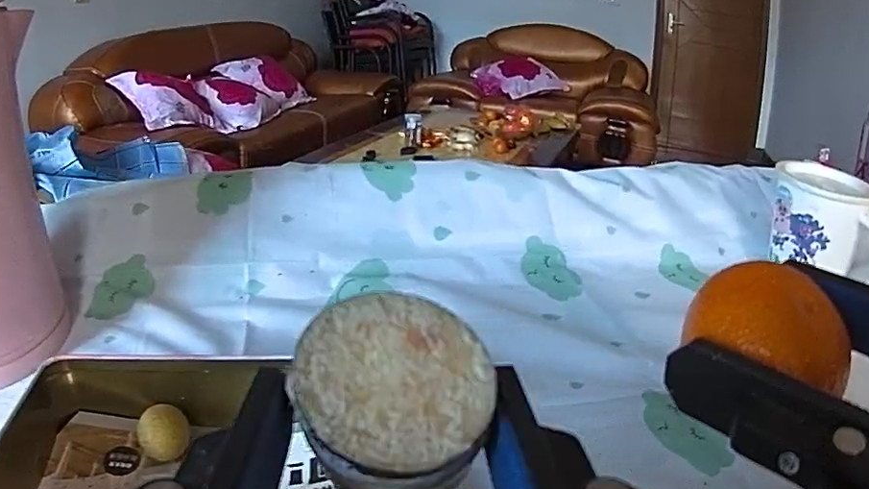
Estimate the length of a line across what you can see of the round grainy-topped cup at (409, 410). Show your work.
Actual size ≈ 3.6 cm
Endpoints: (296, 345), (477, 450)
Apparent size = sqrt((477 - 296)^2 + (450 - 345)^2) = 209 px
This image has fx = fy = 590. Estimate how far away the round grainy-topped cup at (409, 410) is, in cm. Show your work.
Distance = focal length * actual size / apparent size = 590 * 3.6 / 209 = 10.2 cm
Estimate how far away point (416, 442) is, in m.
0.091
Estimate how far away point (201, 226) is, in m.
0.427
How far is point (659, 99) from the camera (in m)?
3.941
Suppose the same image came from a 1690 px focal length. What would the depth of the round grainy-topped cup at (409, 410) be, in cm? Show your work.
Distance = focal length * actual size / apparent size = 1690 * 3.6 / 209 = 29.1 cm
